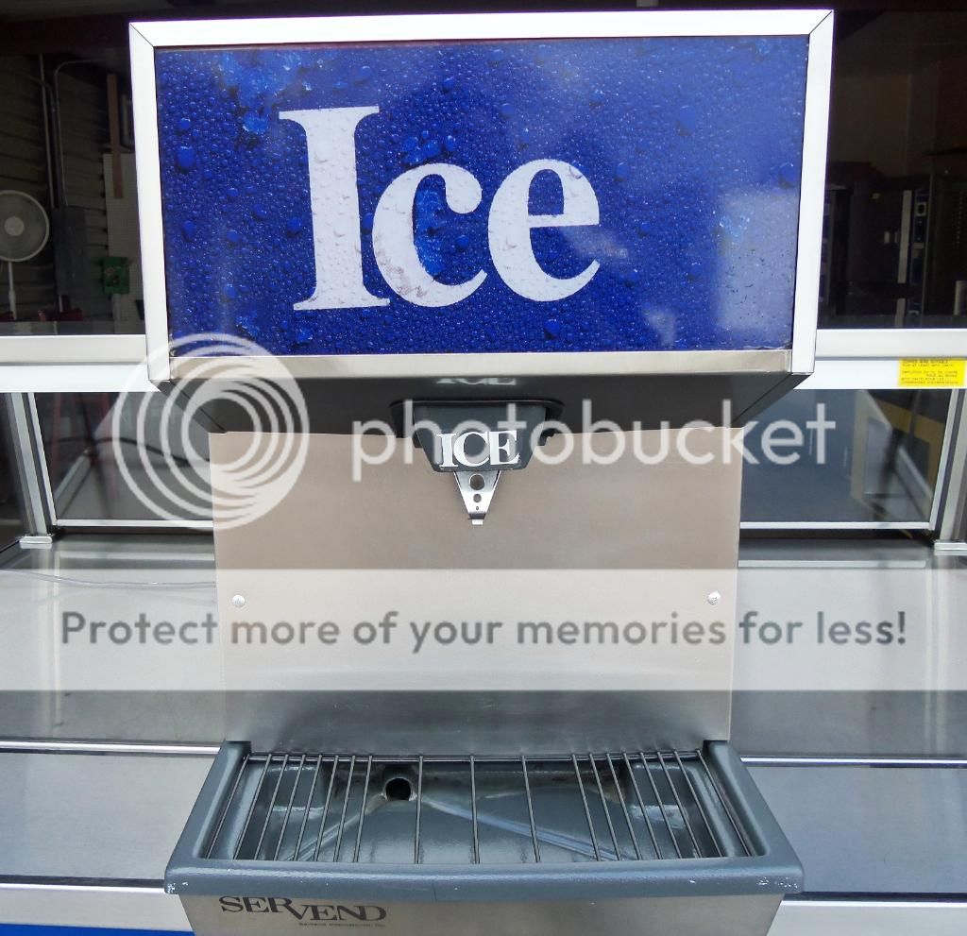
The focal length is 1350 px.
camera to the drip tray grate at <475, 808> distance pls
(in centimetres)
Answer: 123.3 cm, roughly.
What's the spatial distance between the metal window frame at <492, 29> and the blue illuminated sign at <483, 195>? (in centimetres)
Answer: Just about 12.6 cm.
From where this photo was taken, how far away is the metal window frame at <492, 29>? (in centimetres)
Answer: 103.6 cm, roughly.
Give me the range from the camera to the blue illuminated sign at <483, 195>. (in centimetres)
Answer: It's roughly 104.9 cm from the lens.
What's the z-distance of the spot at pixel <415, 674> from the camera? (in centimetres)
Answer: I'd say 133.8 cm.
